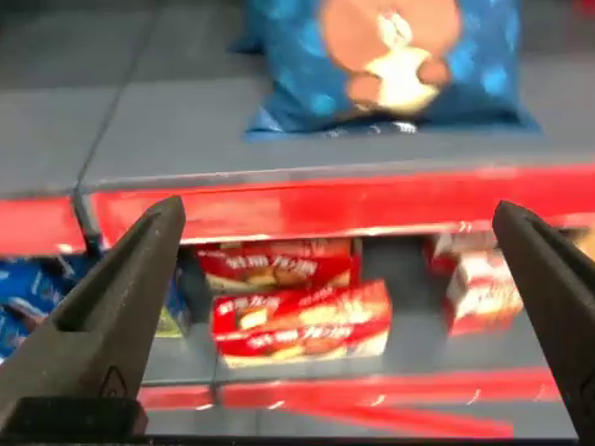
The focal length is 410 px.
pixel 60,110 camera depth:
13.8 inches
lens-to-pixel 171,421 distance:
25.0 inches
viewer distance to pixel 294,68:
10.8 inches
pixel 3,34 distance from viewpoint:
17.6 inches
